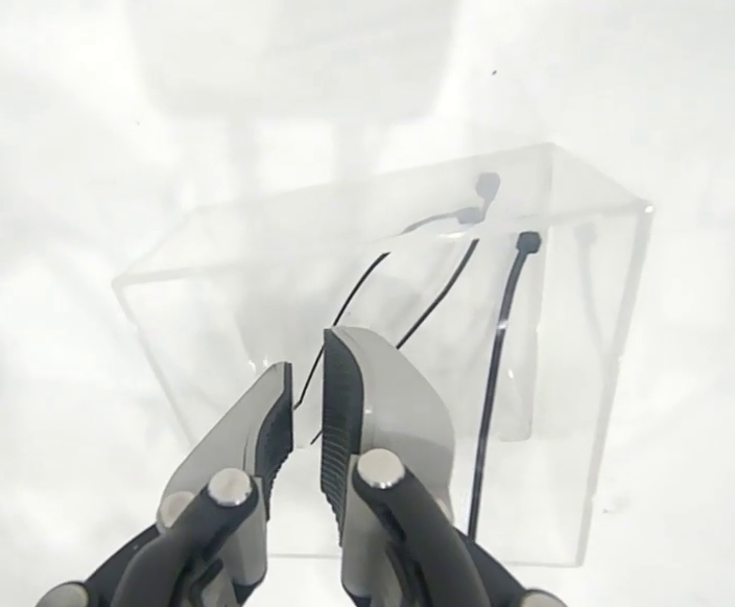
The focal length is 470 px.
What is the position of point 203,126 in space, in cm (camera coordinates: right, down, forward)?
(-4.1, -4.3, 11.6)

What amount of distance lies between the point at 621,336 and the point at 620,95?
0.061m

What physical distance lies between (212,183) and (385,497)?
3.54 inches

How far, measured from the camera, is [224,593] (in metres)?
0.071

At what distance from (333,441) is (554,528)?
0.123 metres

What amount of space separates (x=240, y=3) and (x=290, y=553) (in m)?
0.200

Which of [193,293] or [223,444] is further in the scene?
[193,293]

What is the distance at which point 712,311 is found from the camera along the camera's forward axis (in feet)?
0.435

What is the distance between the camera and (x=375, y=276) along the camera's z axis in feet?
0.433

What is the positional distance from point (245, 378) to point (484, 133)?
9.8cm

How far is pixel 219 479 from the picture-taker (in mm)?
78

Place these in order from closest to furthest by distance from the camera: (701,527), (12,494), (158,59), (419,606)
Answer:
1. (419,606)
2. (158,59)
3. (701,527)
4. (12,494)

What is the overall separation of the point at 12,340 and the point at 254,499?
5.15 inches

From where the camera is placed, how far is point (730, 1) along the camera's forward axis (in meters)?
0.104

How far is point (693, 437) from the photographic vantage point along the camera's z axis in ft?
0.498

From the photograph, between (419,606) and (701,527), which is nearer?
(419,606)

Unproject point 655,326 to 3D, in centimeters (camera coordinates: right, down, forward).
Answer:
(7.5, 0.8, 13.5)

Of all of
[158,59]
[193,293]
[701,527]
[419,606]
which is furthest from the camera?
[701,527]

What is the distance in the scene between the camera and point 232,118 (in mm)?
115

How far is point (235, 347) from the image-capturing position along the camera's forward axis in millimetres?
145

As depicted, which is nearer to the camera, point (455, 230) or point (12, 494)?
point (455, 230)

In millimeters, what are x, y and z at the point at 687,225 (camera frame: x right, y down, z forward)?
(73, -17, 123)

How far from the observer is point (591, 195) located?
0.395ft
